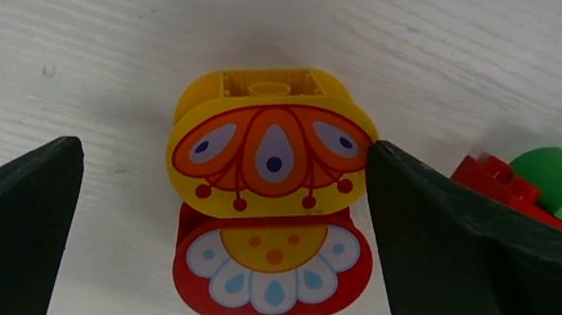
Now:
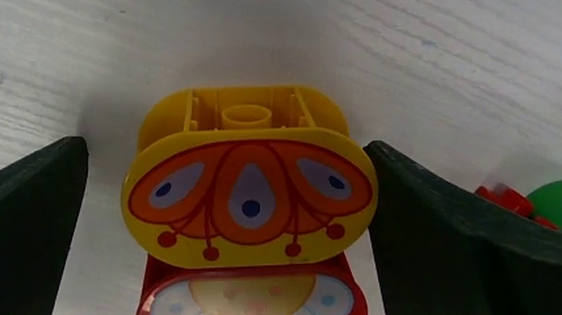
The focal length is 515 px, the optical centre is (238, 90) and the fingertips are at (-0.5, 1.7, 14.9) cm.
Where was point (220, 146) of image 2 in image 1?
[250, 109]
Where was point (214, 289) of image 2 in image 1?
[241, 237]
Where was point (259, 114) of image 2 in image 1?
[279, 89]
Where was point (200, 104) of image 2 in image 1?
[229, 81]
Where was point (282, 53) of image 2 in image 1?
[291, 43]
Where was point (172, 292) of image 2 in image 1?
[206, 239]
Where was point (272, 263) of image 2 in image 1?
[291, 214]
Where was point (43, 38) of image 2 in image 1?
[89, 36]
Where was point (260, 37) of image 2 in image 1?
[272, 28]
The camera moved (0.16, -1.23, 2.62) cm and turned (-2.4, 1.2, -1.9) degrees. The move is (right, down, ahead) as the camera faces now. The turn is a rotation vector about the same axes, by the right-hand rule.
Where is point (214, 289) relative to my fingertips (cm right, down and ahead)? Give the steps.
Match in image 1: (241, 237)
Lens distortion: small
Corrected for the turn = (241, 237) rotated by (2.4, -1.2, 1.9) degrees = (226, 214)
Disparity in y = 214 - 289 = -75 px
Pixels from centre = 214 - 90 = 124 px
Depth = (focal length * move down - pixels from centre * move ahead) / disparity = (515 * (-1.23) - 124 * 2.62) / (-75) = (-633.45 - 324.88) / (-75) = -958.33 / (-75) = 12.8 cm
Right of the camera = (x - centre x) * depth / focal length = (214 - 238) * 12.8 / 515 = -0.6 cm
Down from the camera = (y - centre y) * depth / focal length = (289 - 90) * 12.8 / 515 = 4.9 cm
Offset = (right, down, depth) - fingertips = (-0.6, 4.9, 12.8) - (-0.5, 1.7, 14.9) = (-0.1, 3.2, -2.1) cm
Is that point where the fingertips would close? maybe
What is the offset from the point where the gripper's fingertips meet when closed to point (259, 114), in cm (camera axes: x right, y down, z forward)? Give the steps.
Match in image 1: (279, 89)
Lens distortion: small
Corrected for the turn = (279, 89) rotated by (2.4, -1.2, 1.9) degrees = (269, 69)
Disparity in y = 69 - 114 = -45 px
Pixels from centre = 69 - 90 = -21 px
Depth = (focal length * move down - pixels from centre * move ahead) / disparity = (515 * (-1.23) - (-21) * 2.62) / (-45) = (-633.45 - (-55.02)) / (-45) = -578.43 / (-45) = 12.9 cm
Right of the camera = (x - centre x) * depth / focal length = (259 - 238) * 12.9 / 515 = 0.5 cm
Down from the camera = (y - centre y) * depth / focal length = (114 - 90) * 12.9 / 515 = 0.6 cm
Offset = (right, down, depth) - fingertips = (0.5, 0.6, 12.9) - (-0.5, 1.7, 14.9) = (1.0, -1.1, -2.0) cm
Is that point where the fingertips would close? no
